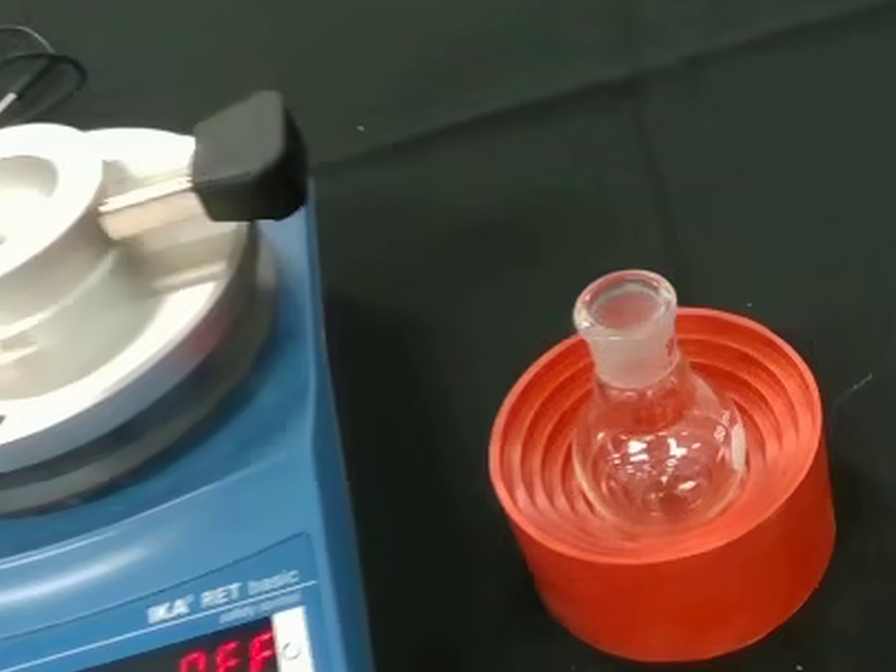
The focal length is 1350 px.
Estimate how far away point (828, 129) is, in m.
0.52
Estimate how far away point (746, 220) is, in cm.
49.9
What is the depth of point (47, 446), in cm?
37.9
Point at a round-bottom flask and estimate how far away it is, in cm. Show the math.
Position in the image: (657, 418)
Edge pixels: (586, 404), (732, 404)
Apparent size = 732 − 586 = 146 px
True size ≈ 4.0 cm
Distance = focal length × true size ÷ apparent size = 1350 × 4.0 ÷ 146 = 37.0 cm
